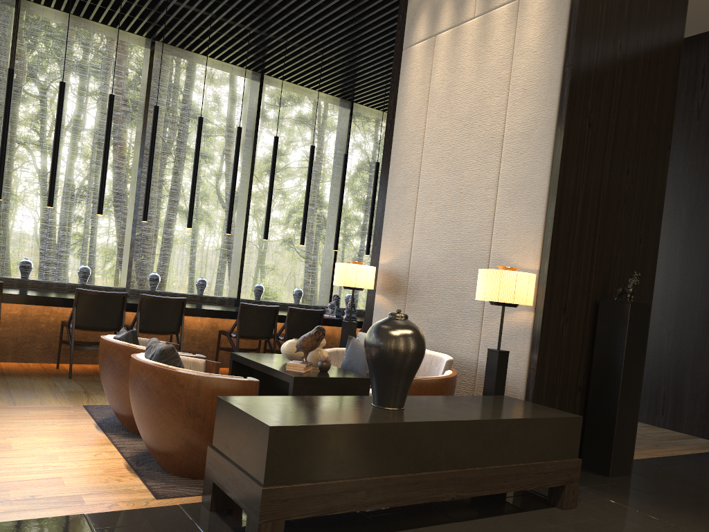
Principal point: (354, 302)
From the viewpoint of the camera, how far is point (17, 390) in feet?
16.0

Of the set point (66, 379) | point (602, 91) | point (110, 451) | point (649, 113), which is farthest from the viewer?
point (66, 379)

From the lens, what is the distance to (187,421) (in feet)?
10.2

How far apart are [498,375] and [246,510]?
2129 mm

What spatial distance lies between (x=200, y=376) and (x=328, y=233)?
6448 millimetres

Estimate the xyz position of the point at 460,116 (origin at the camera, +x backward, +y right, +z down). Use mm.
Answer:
(-5011, 869, -1522)

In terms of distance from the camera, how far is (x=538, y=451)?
3.26 m

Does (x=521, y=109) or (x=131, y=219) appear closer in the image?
(x=521, y=109)

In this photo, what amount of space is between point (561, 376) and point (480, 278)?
942mm

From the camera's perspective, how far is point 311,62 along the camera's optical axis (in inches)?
315

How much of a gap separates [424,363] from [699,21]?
4703 millimetres

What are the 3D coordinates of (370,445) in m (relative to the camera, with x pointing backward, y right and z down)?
(-2.66, 0.07, 0.62)

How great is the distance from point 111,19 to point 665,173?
6232mm

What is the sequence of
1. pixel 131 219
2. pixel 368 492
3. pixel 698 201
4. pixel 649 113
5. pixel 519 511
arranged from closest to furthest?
pixel 368 492, pixel 519 511, pixel 649 113, pixel 698 201, pixel 131 219

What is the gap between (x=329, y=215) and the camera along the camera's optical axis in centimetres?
935

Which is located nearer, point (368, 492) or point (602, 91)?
point (368, 492)

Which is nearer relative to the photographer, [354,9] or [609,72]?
[609,72]

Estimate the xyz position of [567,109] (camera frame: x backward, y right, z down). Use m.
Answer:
(-4.10, 1.42, -1.29)

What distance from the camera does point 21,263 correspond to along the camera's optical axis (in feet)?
23.7

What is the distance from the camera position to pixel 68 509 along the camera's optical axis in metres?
2.67

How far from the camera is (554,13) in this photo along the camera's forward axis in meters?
4.28

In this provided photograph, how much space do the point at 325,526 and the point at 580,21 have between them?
3583 mm

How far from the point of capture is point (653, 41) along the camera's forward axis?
456cm
